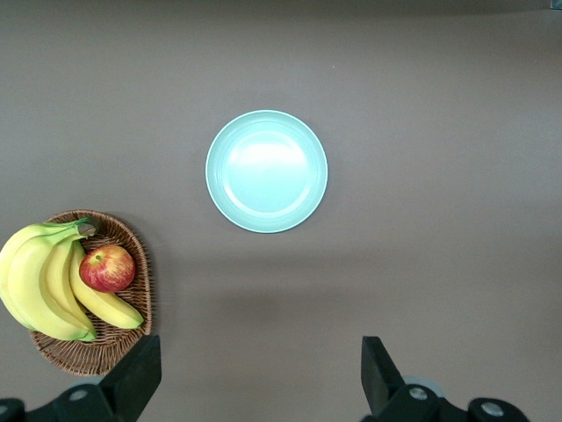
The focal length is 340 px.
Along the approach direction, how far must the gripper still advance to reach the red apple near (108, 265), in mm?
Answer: Still 351mm.
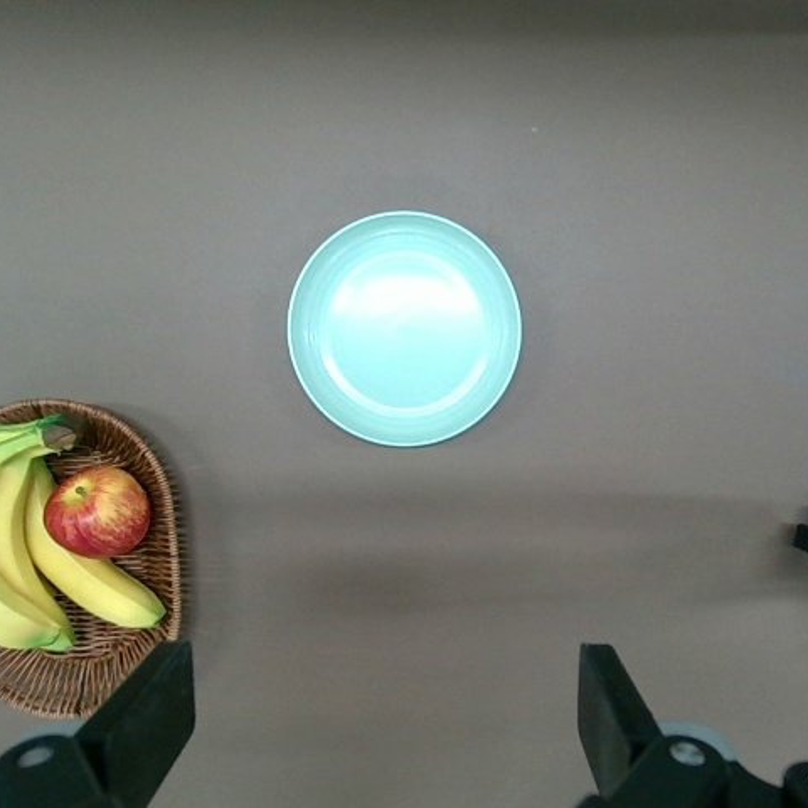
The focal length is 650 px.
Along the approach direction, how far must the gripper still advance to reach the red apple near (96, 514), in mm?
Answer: Still 347mm.
